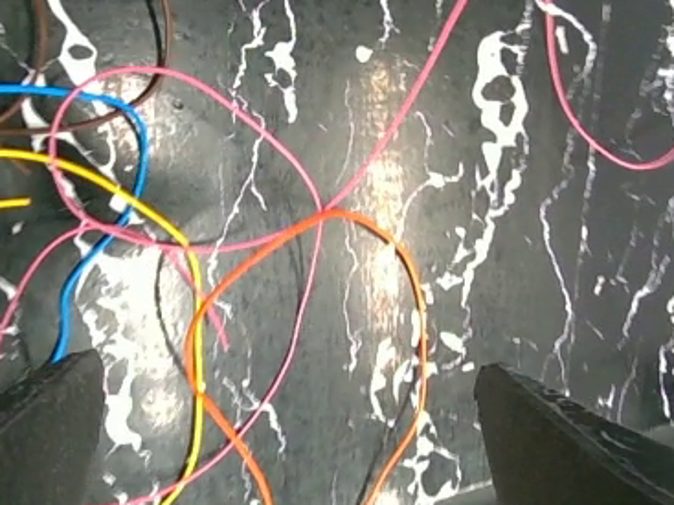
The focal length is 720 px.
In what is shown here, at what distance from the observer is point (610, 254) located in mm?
337

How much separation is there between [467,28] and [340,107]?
0.060 m

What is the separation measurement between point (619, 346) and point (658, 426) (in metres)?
0.065

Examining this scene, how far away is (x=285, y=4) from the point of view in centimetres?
24.0

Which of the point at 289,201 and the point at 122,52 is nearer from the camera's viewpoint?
the point at 122,52

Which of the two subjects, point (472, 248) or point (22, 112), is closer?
point (22, 112)

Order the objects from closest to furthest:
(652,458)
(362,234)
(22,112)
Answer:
(652,458), (22,112), (362,234)

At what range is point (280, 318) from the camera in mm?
266

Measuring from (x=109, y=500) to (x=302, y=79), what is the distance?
16.5 centimetres

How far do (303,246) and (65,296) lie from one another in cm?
8.6

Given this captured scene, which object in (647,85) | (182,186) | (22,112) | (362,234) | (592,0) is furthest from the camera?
(647,85)

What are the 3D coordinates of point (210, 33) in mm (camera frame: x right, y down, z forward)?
(-41, -70, 231)

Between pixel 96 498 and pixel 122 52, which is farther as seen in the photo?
pixel 96 498

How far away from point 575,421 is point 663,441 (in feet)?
1.076

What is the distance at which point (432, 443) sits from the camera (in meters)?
0.316

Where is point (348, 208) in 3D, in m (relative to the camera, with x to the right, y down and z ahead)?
(0.004, -0.016, 0.269)

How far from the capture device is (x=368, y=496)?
0.307 m

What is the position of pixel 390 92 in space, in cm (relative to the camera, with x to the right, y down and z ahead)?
(1.9, -5.8, 26.6)

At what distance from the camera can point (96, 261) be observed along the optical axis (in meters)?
0.231

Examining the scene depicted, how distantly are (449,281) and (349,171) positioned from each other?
0.222ft

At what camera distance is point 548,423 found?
11.3 cm

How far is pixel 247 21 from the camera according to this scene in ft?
0.773

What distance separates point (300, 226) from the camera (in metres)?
0.262
